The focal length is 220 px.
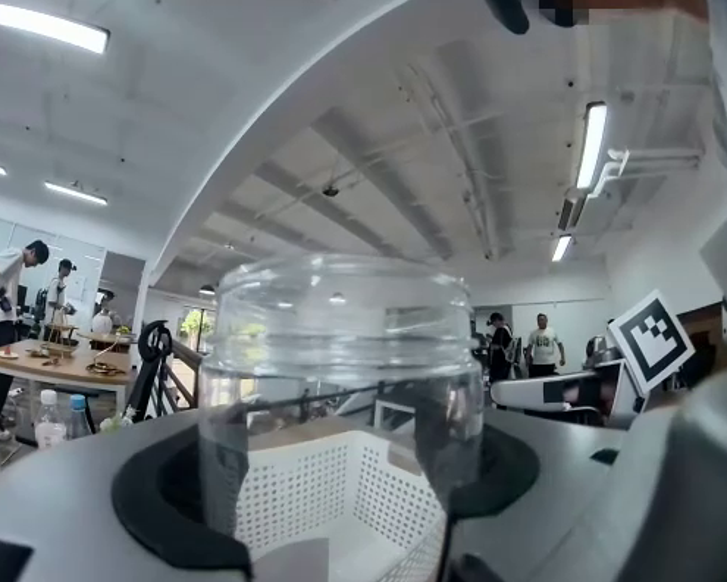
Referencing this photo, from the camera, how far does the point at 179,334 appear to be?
5118mm

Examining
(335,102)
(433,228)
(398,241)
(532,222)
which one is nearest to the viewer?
(335,102)

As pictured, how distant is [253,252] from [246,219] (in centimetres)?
156.7

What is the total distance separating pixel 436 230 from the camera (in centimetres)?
490.7

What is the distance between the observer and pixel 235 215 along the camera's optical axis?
396.8 cm

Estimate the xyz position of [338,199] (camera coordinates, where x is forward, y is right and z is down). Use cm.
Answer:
(406.5, -45.4, -177.3)

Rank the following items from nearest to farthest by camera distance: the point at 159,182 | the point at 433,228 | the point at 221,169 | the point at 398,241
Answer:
the point at 221,169, the point at 159,182, the point at 433,228, the point at 398,241

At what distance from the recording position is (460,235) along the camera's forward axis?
5.08m

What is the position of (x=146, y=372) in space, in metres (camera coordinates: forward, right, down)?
(0.526, -0.743, 0.286)

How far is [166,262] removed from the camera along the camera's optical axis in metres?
2.93

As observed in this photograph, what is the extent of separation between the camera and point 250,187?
345.2cm

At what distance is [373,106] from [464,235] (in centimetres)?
381.8

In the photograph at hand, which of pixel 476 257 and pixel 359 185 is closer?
pixel 359 185

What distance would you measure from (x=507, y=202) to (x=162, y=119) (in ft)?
17.61

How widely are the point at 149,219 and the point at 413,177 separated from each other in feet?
17.69

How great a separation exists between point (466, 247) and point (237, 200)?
218.61 inches

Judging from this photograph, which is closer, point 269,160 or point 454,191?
point 269,160

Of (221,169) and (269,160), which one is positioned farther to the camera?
(269,160)

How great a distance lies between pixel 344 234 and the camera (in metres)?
5.31

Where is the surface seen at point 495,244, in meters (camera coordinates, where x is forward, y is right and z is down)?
(4.852, 3.110, -1.078)

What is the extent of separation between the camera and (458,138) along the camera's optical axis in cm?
224.5

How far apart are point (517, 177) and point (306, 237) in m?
4.65

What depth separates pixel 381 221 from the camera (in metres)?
4.80
